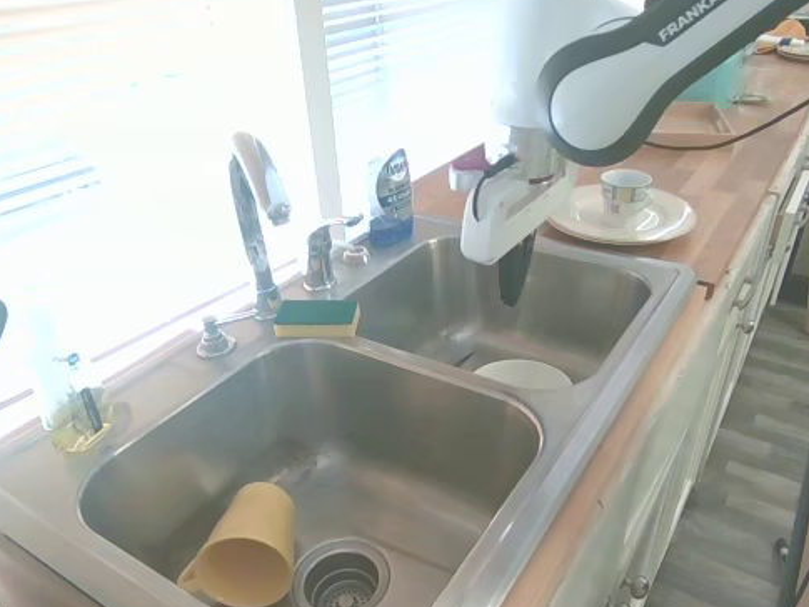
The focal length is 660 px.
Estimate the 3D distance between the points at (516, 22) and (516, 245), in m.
0.225
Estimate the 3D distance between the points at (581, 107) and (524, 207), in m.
0.184
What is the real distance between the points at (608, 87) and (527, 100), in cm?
13.3
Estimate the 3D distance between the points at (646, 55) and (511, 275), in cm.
31.3
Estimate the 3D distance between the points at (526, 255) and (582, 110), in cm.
25.9
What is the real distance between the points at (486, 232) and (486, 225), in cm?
0.7
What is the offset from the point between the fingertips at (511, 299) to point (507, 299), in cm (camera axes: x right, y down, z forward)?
-0.5, 0.1, -0.8
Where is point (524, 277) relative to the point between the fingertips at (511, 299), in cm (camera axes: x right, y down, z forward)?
1.3, -2.4, -2.0
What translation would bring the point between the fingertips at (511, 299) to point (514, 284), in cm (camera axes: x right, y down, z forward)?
0.0, -1.5, -3.2
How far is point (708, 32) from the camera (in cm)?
45.8
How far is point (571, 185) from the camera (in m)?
0.769
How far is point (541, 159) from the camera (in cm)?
64.1
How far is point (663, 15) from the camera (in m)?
0.463
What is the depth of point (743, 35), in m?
0.453
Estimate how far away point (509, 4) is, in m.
0.577
